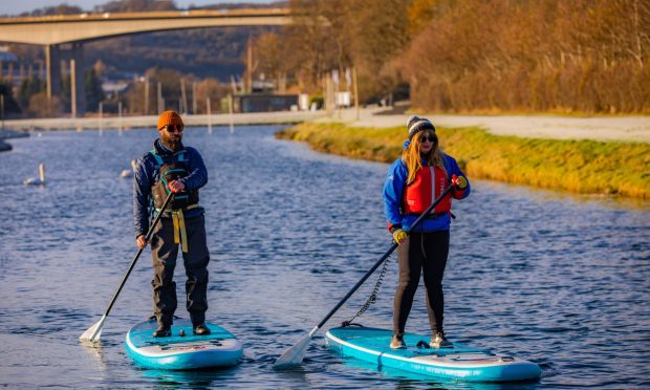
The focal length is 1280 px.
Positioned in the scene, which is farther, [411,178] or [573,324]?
[573,324]

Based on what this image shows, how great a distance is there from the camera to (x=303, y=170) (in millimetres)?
53906

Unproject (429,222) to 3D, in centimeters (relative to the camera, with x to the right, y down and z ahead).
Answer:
(105, 28, 1291)

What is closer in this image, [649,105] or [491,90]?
[649,105]

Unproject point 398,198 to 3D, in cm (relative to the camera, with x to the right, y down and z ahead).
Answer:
(75, 4, 1291)

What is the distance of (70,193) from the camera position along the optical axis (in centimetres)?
4434

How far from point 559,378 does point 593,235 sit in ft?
44.1

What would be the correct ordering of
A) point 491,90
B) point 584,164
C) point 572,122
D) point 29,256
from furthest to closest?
point 491,90
point 572,122
point 584,164
point 29,256

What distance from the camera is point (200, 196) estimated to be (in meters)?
41.8

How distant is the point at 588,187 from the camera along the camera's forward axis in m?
36.2

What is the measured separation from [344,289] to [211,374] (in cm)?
611

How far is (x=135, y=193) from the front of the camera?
1409cm

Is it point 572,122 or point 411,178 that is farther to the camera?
point 572,122

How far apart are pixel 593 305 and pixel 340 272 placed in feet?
17.3

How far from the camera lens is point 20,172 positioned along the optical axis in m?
60.0

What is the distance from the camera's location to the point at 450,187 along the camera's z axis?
499 inches

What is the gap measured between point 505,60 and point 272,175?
103 ft

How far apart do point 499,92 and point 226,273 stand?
2215 inches

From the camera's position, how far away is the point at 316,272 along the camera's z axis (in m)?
21.5

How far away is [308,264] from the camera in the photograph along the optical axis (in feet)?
74.0

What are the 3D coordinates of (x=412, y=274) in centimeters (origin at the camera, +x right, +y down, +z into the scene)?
(89, 81, 1305)

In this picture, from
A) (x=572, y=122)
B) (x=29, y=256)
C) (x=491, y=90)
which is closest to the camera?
(x=29, y=256)

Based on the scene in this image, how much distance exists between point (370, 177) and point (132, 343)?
1340 inches
